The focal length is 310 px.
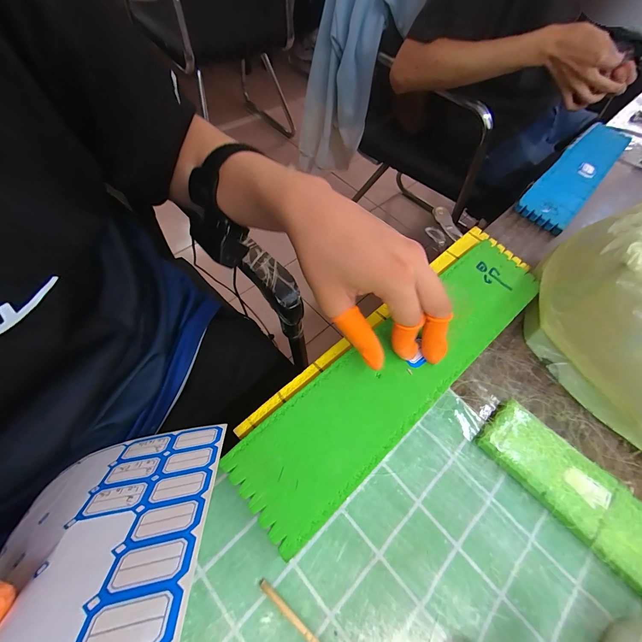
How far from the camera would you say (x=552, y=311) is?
299 millimetres

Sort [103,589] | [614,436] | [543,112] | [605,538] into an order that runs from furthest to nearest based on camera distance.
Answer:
[543,112] > [614,436] > [605,538] > [103,589]

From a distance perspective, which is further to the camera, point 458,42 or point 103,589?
point 458,42

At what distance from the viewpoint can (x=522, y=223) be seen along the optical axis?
42.2 cm

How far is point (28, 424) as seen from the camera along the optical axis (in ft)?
0.698

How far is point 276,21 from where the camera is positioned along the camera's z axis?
3.983 feet

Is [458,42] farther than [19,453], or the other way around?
[458,42]

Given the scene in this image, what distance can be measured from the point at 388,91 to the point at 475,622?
963mm

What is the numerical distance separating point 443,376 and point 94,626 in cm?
25.3

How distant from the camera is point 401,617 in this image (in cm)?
20.5

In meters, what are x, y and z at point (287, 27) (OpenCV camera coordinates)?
(-0.128, -1.131, 1.182)

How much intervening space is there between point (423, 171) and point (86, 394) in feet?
2.972

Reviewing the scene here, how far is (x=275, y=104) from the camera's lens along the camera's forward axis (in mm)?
1515

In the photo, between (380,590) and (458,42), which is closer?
(380,590)

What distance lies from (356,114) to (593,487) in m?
0.942

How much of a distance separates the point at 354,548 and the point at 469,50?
0.790 metres

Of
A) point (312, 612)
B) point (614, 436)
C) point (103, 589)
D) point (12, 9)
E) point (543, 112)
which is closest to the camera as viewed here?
point (103, 589)

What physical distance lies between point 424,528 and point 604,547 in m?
0.132

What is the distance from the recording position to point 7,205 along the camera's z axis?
0.160m

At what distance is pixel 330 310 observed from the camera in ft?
0.765

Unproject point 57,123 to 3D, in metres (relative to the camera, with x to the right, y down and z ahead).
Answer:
(-0.149, -0.112, 0.174)

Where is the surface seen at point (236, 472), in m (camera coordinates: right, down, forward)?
(-0.060, 0.107, 0.216)

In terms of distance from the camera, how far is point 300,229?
21.5 cm
